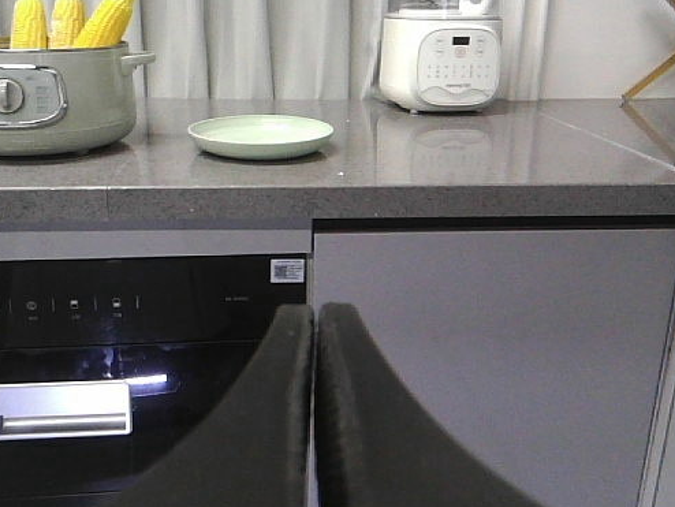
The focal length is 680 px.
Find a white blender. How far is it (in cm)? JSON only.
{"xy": [442, 22], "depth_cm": 115.2}
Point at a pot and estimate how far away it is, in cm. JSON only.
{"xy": [7, 103], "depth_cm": 77.9}
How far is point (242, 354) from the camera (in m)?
0.825
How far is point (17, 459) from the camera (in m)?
0.833
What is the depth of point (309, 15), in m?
1.329
